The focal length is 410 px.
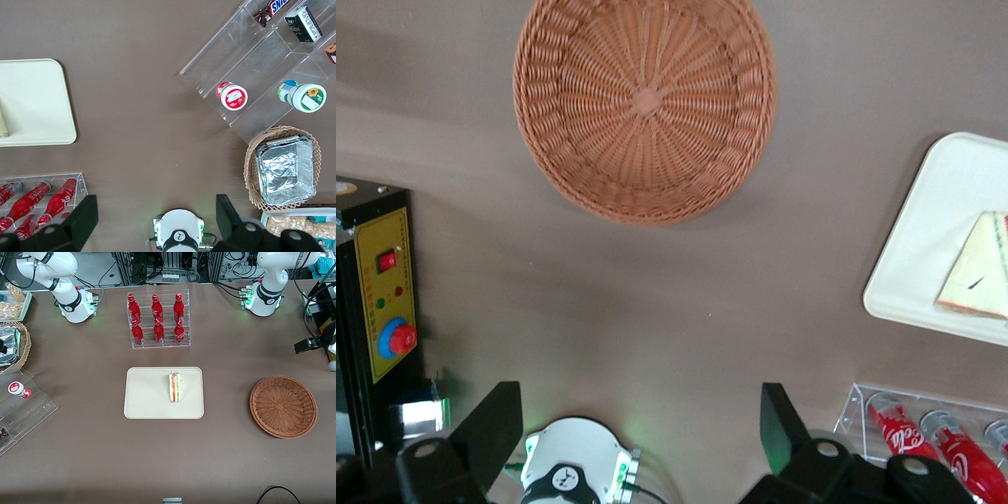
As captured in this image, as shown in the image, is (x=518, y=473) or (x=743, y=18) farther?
(x=518, y=473)

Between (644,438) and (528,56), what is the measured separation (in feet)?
2.009

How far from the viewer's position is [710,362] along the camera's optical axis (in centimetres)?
64.8

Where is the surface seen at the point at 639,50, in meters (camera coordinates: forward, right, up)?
(0.473, -0.042, 0.241)

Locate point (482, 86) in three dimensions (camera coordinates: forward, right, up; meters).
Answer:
(0.507, -0.241, 0.214)

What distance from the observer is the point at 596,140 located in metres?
0.510

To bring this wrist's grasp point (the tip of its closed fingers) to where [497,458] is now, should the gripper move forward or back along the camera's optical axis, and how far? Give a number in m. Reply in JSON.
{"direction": "back", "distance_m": 0.034}

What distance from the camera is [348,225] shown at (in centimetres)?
45.8

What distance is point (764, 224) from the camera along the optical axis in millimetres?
557

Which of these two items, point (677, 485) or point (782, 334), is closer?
point (782, 334)

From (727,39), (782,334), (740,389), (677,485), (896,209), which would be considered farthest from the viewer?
(677,485)

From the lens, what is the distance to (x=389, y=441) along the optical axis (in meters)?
0.618

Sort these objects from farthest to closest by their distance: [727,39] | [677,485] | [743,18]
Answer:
[677,485] → [727,39] → [743,18]

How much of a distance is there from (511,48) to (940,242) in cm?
61.0

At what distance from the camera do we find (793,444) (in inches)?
4.41

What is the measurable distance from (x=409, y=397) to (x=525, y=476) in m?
0.216

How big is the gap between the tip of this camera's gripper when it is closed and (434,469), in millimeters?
80

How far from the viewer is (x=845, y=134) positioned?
507 millimetres

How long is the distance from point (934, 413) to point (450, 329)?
30.96 inches

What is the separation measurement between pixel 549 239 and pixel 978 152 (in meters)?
0.576

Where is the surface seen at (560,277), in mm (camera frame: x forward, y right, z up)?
(602, -170, -28)

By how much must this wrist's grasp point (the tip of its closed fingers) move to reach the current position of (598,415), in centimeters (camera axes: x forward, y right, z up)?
(54.1, -12.1, -22.1)

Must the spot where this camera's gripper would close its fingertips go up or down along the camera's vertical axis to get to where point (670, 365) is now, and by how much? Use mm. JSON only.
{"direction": "down", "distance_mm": 119}

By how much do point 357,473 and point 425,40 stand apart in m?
0.549

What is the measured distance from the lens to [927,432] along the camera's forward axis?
0.643 meters

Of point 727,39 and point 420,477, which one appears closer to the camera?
point 420,477

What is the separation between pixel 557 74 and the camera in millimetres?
484
